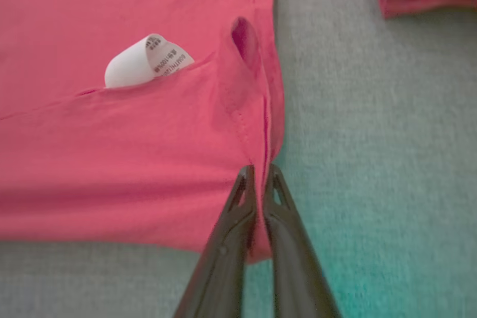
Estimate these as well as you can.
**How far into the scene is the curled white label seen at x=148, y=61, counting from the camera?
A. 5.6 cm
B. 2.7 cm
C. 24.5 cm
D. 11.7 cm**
D

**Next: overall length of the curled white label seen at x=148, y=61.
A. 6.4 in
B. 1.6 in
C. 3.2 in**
B

